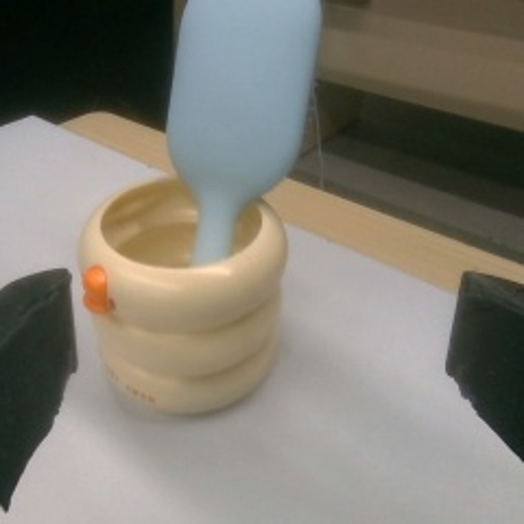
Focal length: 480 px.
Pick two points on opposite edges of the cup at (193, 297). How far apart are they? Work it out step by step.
Actual span ~ 9.6 cm
Endpoints: (83, 285), (278, 307)
Apparent span = sqrt((278 - 83)**2 + (307 - 285)**2) = 196 px
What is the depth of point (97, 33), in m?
1.45
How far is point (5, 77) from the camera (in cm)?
131.7
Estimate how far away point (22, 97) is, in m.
1.38
